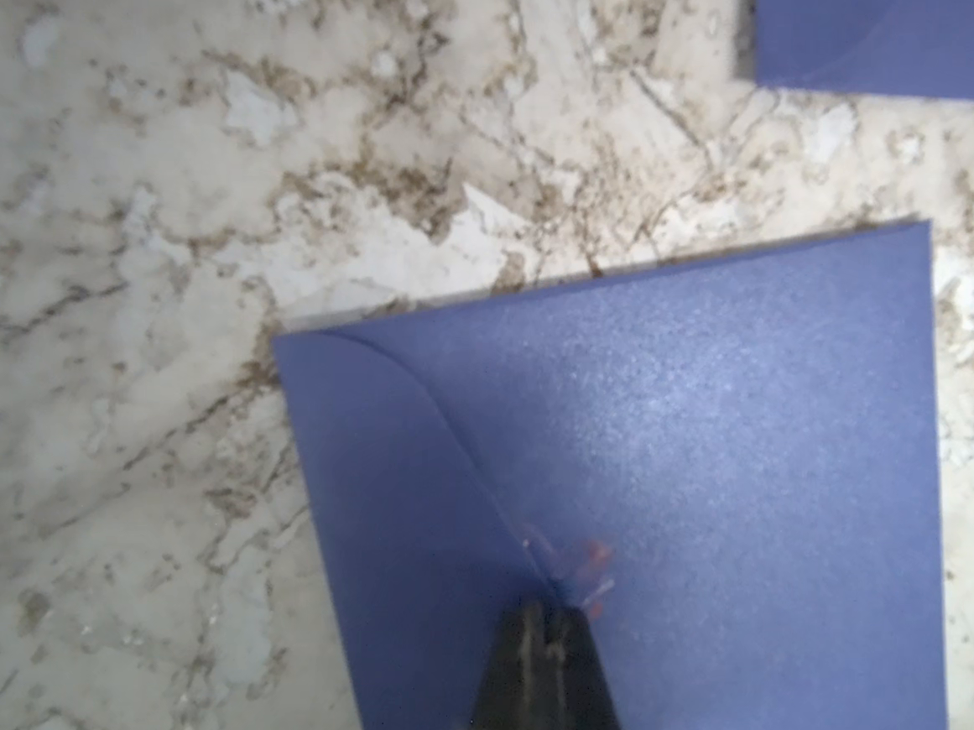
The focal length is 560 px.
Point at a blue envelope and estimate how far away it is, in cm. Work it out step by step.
Position in the image: (653, 446)
Endpoints: (336, 614), (939, 508)
Apparent span = √((939 − 336)² + (614 − 508)²) = 612 px
Actual span ≈ 10.5 cm
Depth = focal length × actual span ÷ apparent span = 560 × 10.5 ÷ 612 = 9.6 cm
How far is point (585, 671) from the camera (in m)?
0.08
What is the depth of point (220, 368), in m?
0.08
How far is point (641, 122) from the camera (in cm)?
8.7
